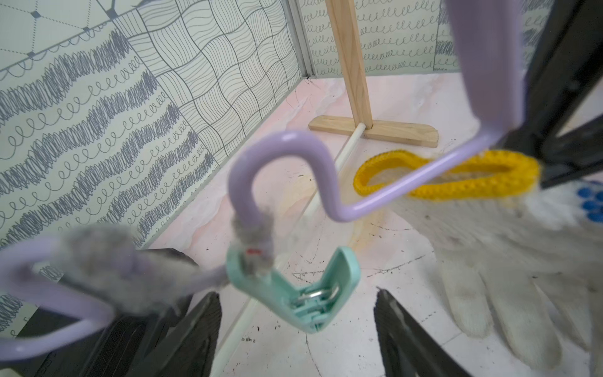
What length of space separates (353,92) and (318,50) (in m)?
0.383

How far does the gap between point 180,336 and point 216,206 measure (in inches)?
12.98

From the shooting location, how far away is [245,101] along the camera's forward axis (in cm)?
51.3

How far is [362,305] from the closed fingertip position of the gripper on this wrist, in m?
0.150

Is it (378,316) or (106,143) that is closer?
(378,316)

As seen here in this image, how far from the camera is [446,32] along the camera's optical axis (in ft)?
1.418

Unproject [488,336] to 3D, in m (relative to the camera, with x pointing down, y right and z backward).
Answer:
(0.116, 0.155, -0.172)

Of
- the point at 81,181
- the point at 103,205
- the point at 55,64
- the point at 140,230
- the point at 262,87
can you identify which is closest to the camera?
the point at 55,64

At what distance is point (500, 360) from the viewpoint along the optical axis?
0.162 meters

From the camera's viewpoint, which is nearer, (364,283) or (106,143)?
(364,283)

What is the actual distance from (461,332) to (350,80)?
11.29 inches

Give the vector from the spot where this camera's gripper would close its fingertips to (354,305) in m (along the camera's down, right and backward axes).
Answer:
(0.066, 0.058, -0.120)

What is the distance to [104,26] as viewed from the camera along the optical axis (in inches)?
11.78

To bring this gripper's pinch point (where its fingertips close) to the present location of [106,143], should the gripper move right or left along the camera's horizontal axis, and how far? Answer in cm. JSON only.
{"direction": "left", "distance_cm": 29.4}

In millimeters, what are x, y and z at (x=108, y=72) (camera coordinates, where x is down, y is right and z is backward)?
(-153, -278, -311)

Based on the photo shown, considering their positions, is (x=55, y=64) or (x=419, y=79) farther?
(x=419, y=79)

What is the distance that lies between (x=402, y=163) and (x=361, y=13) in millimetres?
547

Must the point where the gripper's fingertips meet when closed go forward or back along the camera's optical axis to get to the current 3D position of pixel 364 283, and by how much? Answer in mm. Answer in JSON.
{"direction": "forward", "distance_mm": 130}

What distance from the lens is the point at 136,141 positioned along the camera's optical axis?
35.5cm

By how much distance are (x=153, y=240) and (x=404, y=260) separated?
1.381ft

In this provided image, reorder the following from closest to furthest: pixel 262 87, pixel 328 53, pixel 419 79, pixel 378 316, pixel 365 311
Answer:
1. pixel 378 316
2. pixel 365 311
3. pixel 419 79
4. pixel 262 87
5. pixel 328 53

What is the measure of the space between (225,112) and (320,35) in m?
0.338

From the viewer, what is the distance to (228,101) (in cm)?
47.7

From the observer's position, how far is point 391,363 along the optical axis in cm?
8.2

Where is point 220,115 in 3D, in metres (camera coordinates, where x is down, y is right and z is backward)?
(-0.140, -0.169, -0.467)

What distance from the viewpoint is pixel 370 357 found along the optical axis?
187mm

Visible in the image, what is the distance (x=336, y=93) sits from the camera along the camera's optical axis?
49.5 cm
